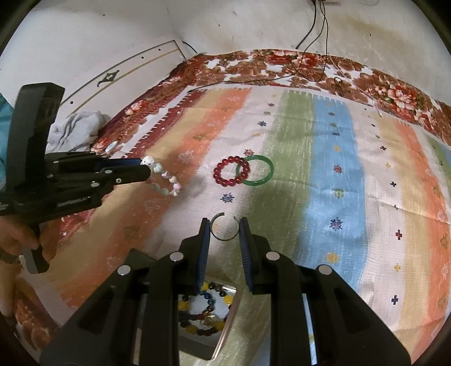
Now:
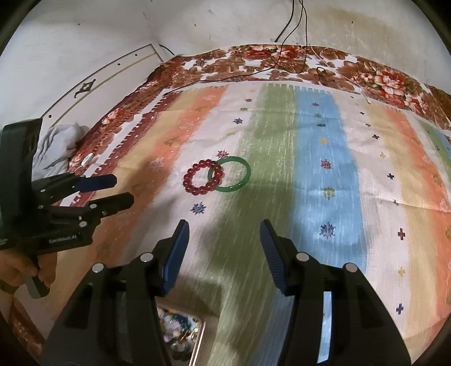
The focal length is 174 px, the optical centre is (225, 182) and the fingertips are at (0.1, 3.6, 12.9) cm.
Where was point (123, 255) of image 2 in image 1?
[152, 237]
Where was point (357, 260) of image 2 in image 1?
[359, 250]
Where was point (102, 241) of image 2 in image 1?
[130, 224]
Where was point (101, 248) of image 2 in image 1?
[129, 231]
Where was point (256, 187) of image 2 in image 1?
[278, 183]
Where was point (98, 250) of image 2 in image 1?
[126, 232]
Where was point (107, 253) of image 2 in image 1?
[136, 235]
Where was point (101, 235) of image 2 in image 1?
[129, 218]
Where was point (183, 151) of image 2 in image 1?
[213, 146]
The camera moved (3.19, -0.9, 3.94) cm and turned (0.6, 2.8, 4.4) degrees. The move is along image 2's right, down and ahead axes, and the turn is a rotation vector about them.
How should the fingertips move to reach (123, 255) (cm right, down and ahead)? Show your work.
Match in image 1: (152, 237)
Lens distortion: too large to triangulate
Depth by eye ≈ 21.7 cm
Right of the camera ≈ -15.9 cm
Down from the camera ≈ 11.4 cm
From the fingertips = (right, down, depth) − fingertips = (-15.9, 11.4, 21.7) − (0.1, 3.6, 12.9) = (-16.0, 7.8, 8.8) cm
Between the fingers? no
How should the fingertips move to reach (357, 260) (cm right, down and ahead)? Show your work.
Match in image 1: (359, 250)
Lens distortion: too large to triangulate
Depth by eye ≈ 15.6 cm
Right of the camera ≈ 16.9 cm
Down from the camera ≈ 10.0 cm
From the fingertips = (right, down, depth) − fingertips = (16.9, 10.0, 15.6) − (0.1, 3.6, 12.9) = (16.8, 6.4, 2.7) cm
Between the fingers? no
